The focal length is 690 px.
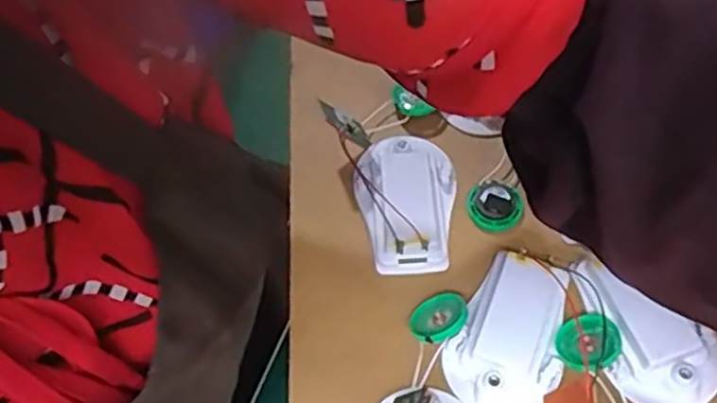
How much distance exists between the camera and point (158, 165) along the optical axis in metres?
0.24

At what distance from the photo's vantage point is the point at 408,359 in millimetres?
327

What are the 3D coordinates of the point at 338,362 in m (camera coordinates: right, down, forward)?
(-0.010, 0.076, 0.329)

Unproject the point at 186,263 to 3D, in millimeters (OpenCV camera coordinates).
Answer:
(-63, 23, 256)

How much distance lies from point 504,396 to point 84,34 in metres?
0.23

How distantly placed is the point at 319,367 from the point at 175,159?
5.08 inches

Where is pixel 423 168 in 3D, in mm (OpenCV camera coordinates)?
(34, -17, 365)

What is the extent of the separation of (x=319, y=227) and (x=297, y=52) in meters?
0.11

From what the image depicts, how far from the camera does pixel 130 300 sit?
0.874 feet

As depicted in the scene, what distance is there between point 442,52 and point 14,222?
0.14m

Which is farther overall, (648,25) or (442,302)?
(442,302)

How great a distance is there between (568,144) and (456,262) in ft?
0.49

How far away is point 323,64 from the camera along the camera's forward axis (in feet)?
1.32

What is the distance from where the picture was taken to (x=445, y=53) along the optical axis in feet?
0.68

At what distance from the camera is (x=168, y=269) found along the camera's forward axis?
249 millimetres

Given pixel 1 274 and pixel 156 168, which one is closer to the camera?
pixel 1 274

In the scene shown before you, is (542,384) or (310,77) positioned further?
(310,77)

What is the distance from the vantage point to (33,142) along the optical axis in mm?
205

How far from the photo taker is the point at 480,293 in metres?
0.33

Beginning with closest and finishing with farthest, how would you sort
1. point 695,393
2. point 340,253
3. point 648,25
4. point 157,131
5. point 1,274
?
point 648,25 < point 1,274 < point 157,131 < point 695,393 < point 340,253

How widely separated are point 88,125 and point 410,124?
8.13 inches

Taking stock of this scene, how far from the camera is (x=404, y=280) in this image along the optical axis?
347mm

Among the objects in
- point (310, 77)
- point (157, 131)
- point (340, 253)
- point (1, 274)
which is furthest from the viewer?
point (310, 77)
